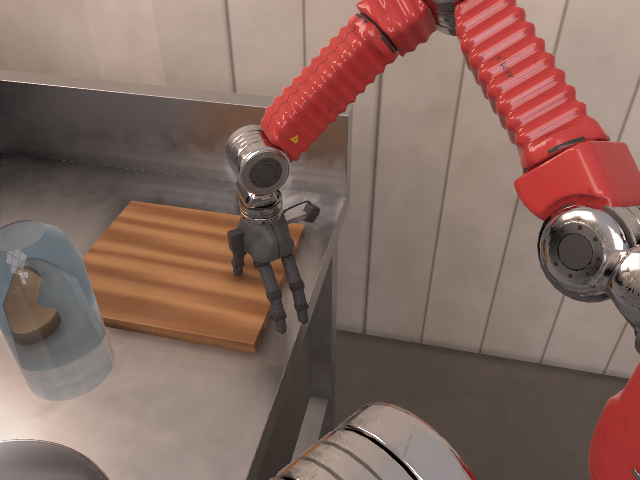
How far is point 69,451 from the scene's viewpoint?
2.106 ft

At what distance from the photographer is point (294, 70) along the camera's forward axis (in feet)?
5.03

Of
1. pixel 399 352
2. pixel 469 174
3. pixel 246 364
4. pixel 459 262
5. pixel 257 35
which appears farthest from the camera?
pixel 399 352

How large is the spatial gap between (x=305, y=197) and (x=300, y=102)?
1.570ft

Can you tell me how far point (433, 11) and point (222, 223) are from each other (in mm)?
556

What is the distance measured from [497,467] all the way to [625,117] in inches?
39.64

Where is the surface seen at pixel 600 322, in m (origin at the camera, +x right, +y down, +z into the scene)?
(0.865, 0.254, 1.806)

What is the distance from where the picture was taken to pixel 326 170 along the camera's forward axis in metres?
1.16

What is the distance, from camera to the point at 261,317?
0.89 m

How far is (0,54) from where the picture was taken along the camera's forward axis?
5.614ft

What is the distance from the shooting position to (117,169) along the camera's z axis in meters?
1.27

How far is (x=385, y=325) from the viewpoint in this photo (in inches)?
79.83

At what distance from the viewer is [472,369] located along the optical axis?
1.95 m

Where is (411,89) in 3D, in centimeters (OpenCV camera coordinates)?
(23.3, -38.3, 149.1)

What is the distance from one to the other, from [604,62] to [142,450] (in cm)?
126.2

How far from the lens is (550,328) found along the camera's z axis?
73.48 inches

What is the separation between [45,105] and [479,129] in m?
1.03

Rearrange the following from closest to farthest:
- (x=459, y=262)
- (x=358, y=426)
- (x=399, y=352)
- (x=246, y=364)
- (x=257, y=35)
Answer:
(x=358, y=426)
(x=246, y=364)
(x=257, y=35)
(x=459, y=262)
(x=399, y=352)

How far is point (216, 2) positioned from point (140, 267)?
2.642 ft

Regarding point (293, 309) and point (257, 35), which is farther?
point (257, 35)

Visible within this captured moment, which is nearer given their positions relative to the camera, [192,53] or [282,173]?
[282,173]

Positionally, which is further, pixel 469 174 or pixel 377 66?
pixel 469 174

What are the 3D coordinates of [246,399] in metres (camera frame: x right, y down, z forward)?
(-0.101, 0.218, 0.801)
